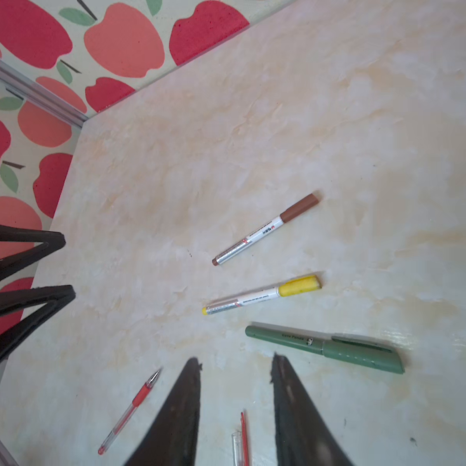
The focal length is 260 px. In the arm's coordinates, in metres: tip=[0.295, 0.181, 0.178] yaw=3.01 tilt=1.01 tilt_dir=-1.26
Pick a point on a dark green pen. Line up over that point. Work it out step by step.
Dark green pen: at (357, 352)
Where the gripper would land: (339, 353)
Offset right in the image ≈ 0.013 m
Offset up in the image ≈ 0.001 m
Image right, in the arm's axes = (cos(yaw), sin(yaw)) = (cos(3.01), sin(3.01)) = (-0.991, 0.131)
Image up, in the arm's axes = (-sin(yaw), cos(yaw)) = (-0.131, -0.991)
Move = offset right × image right + offset up × image up = 0.013 × (-0.991, 0.131) + 0.001 × (-0.131, -0.991) = (-0.013, 0.001) m
Goal = tip + move = (0.295, 0.181) + (-0.013, 0.001) = (0.282, 0.182) m
Distance to move = √((-0.013)² + 0.001²) = 0.013 m
Lined up before the move (within 0.02 m)? 0.013 < 0.02, so yes
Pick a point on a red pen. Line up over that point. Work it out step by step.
Red pen: at (147, 387)
Where the gripper would land: (339, 353)
Offset right in the image ≈ -0.244 m
Offset up in the image ≈ -0.041 m
Image right, in the arm's axes = (cos(yaw), sin(yaw)) = (cos(3.01), sin(3.01)) = (-0.991, 0.131)
Image up, in the arm's axes = (-sin(yaw), cos(yaw)) = (-0.131, -0.991)
Move = offset right × image right + offset up × image up = -0.244 × (-0.991, 0.131) + (-0.041) × (-0.131, -0.991) = (0.247, 0.009) m
Goal = tip + move = (0.295, 0.181) + (0.247, 0.009) = (0.542, 0.190) m
Distance to move = √(0.247² + 0.009²) = 0.247 m
Lined up before the move (within 0.02 m)? 0.247 ≥ 0.02, so no
